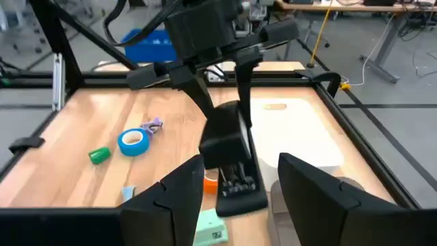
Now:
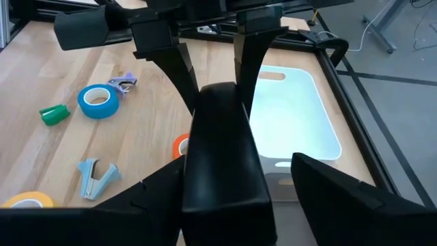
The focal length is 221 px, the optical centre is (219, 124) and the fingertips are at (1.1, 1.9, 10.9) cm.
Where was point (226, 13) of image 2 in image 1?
[222, 55]
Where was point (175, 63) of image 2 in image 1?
[196, 89]
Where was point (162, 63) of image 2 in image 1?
[188, 90]
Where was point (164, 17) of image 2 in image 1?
[186, 63]
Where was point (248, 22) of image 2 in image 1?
[238, 59]
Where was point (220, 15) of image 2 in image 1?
[218, 56]
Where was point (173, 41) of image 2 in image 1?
[193, 77]
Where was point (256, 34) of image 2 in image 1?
[242, 64]
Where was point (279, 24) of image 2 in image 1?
[260, 56]
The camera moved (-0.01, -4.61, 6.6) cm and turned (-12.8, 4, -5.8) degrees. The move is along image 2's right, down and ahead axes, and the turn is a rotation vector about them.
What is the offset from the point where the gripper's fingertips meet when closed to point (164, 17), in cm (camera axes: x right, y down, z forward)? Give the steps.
In image 1: (186, 63)
Lens distortion: small, but there's too little parallax to triangulate reliably
Depth ≈ 13.5 cm
Right of the camera = (x - centre x) · depth / focal length = (164 - 219) · 13.5 / 221 = -3.4 cm
Down from the camera = (y - centre y) · depth / focal length = (17 - 124) · 13.5 / 221 = -6.5 cm
From the fingertips = (right, down, depth) - fingertips = (-3.4, -6.5, 13.5) - (1.1, 1.9, 10.9) = (-4.5, -8.4, 2.6) cm
Between the fingers? no
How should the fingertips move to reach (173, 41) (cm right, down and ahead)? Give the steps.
In image 1: (193, 77)
Lens distortion: small
With the camera's turn undone = (193, 77) rotated by (12.8, -4, 5.8) degrees = (182, 18)
Shift in y = 18 - 41 = -23 px
Pixels from centre = 18 - 124 = -106 px
Depth = (focal length · move down - pixels from centre · move ahead) / shift = (221 · (-4.61) - (-106) · 6.6) / (-23) = (-1018.81 - (-699.6)) / (-23) = -319.21 / (-23) = 13.9 cm
Right of the camera = (x - centre x) · depth / focal length = (173 - 219) · 13.9 / 221 = -2.9 cm
Down from the camera = (y - centre y) · depth / focal length = (41 - 124) · 13.9 / 221 = -5.2 cm
From the fingertips = (right, down, depth) - fingertips = (-2.9, -5.2, 13.9) - (1.1, 1.9, 10.9) = (-4.0, -7.1, 3.0) cm
Between the fingers? no
